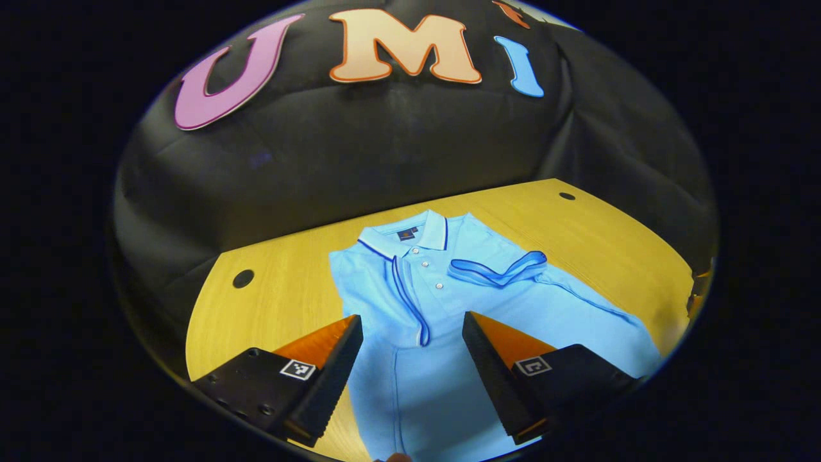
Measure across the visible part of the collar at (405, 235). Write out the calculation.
Actual size ≈ 14.2 cm
Edges: (361, 243), (447, 228)
Apparent size = √((447 − 361)² + (243 − 228)²) = 87 px
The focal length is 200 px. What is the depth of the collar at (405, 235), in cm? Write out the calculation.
Depth = focal length × actual size / apparent size = 200 × 14.2 / 87 = 32.6 cm
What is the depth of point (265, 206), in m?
0.34
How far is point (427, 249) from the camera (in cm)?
29.9
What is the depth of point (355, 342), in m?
0.12
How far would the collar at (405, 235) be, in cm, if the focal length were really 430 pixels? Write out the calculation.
Depth = focal length × actual size / apparent size = 430 × 14.2 / 87 = 70.2 cm
